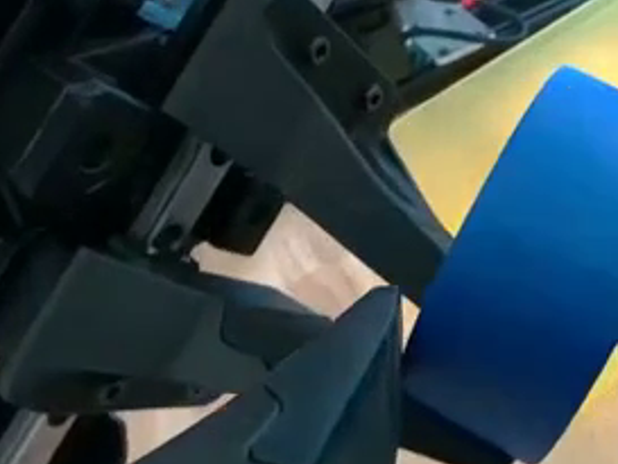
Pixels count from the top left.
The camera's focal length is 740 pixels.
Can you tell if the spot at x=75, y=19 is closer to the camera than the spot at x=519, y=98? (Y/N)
Y

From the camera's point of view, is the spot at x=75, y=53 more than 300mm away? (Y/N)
N

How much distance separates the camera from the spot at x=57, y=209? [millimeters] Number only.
143

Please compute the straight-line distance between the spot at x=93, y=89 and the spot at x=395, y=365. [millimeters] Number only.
78

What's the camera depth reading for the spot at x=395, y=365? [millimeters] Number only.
93

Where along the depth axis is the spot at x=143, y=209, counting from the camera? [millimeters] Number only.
154

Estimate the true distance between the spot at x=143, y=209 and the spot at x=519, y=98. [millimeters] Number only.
356

